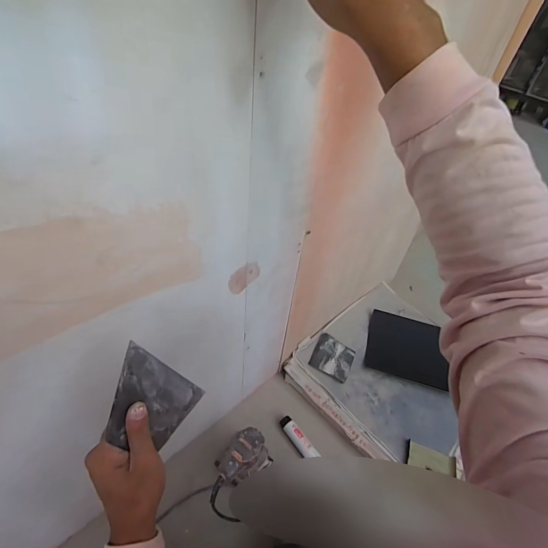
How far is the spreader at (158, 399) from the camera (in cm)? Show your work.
Endpoints: (167, 365), (111, 445)
Actual size ~ 11.6 cm
Size in the image = sqrt((167 - 111)**2 + (445 - 365)**2) = 98 px
Focal length ~ 340 px
Depth = focal length * actual size / size in the image = 340 * 11.6 / 98 = 40.2 cm
